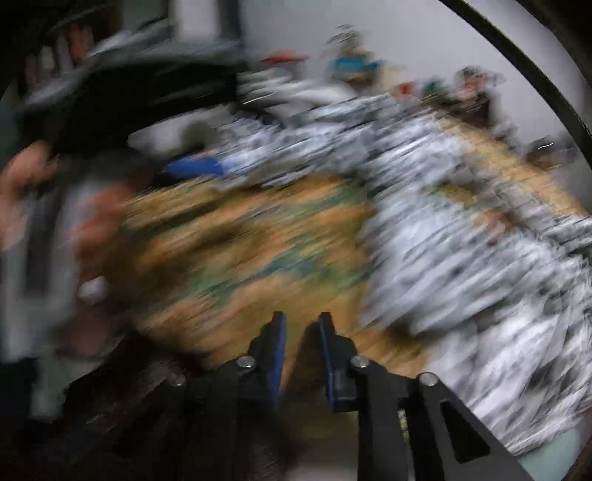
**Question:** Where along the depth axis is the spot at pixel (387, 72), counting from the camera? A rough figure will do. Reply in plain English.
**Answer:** Close to 1.4 meters.

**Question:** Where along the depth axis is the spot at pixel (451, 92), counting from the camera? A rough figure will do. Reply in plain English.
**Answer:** Close to 1.3 meters.

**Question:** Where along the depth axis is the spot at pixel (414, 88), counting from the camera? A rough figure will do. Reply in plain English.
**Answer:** Close to 1.5 meters.

